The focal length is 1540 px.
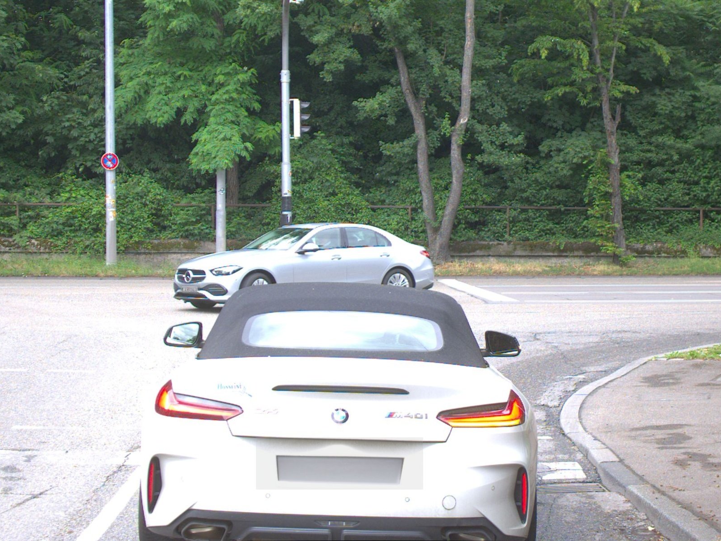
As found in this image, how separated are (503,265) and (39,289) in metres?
12.0

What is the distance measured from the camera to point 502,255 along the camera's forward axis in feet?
129

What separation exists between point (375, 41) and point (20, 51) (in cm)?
976

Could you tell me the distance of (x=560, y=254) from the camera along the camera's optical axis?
39.2 meters

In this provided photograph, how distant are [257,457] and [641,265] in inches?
1289

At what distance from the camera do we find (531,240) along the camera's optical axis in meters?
39.7

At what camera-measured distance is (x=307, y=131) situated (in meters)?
42.2

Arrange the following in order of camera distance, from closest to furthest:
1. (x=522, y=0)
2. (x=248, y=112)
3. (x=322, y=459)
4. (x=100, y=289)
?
(x=322, y=459), (x=100, y=289), (x=248, y=112), (x=522, y=0)

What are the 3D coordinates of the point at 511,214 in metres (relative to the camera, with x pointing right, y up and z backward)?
(3.90, 1.42, -39.78)

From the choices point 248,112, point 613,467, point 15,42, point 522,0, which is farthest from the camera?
point 15,42

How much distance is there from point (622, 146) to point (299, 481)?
108 feet

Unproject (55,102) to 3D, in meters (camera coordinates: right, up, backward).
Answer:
(-8.88, 4.85, -44.87)

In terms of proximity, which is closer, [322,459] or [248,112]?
[322,459]

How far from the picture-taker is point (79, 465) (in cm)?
1008

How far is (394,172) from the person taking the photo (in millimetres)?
41174

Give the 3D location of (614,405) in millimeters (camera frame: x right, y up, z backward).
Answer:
(2259, -1184, -13703)

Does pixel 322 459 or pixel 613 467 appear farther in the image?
pixel 613 467

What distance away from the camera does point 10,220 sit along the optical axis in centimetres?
3939

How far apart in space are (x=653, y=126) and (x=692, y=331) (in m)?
19.3

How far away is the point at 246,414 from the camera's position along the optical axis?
6525 mm

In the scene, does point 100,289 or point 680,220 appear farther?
point 680,220

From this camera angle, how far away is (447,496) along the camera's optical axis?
251 inches

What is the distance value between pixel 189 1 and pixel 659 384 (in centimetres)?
2520
